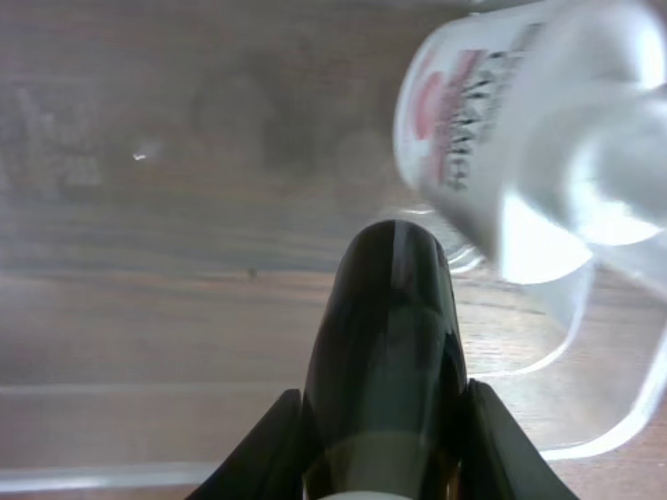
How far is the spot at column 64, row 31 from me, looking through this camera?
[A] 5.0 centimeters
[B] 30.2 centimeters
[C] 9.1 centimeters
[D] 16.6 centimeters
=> [D]
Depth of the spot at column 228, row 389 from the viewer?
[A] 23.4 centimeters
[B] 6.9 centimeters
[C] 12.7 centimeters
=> [A]
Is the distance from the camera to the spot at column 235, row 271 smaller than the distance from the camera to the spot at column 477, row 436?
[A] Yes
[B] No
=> [B]
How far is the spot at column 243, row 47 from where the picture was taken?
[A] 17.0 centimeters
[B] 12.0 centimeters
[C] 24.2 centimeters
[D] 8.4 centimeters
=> [A]
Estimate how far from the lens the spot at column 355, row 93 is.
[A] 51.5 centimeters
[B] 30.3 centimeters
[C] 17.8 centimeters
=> [C]
